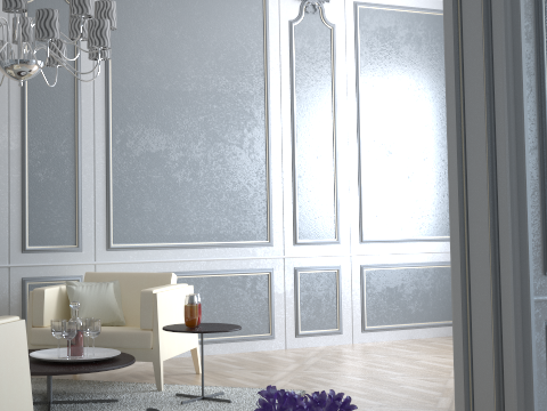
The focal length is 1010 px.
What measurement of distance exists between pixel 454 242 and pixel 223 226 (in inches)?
136

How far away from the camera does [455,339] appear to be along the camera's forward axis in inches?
151

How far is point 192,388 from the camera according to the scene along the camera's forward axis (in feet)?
18.4

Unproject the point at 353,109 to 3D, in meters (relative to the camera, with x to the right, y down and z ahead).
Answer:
(0.60, -0.73, 7.75)

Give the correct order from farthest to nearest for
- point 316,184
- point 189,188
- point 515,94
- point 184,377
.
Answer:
1. point 316,184
2. point 189,188
3. point 184,377
4. point 515,94

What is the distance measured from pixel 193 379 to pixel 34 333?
0.98m

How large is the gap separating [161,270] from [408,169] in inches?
88.7

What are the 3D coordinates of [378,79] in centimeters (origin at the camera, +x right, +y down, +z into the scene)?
(81, -97, 788)

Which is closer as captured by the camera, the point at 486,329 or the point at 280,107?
the point at 486,329

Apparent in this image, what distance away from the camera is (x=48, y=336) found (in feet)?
18.7

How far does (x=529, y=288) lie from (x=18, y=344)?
1.99 m

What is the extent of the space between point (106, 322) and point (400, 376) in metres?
1.77

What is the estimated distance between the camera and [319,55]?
7598 millimetres

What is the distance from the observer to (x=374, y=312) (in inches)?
308

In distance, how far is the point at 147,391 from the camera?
554cm

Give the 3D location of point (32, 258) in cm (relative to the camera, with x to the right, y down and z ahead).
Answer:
(-155, 34, 640)

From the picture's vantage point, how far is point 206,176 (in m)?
7.08

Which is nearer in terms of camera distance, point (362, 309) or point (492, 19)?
point (492, 19)

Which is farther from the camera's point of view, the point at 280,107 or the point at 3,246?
the point at 280,107

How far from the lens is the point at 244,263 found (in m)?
7.22

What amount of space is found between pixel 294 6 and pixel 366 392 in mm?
3123

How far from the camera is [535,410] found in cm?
360

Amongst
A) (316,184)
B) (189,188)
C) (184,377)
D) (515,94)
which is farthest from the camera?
(316,184)
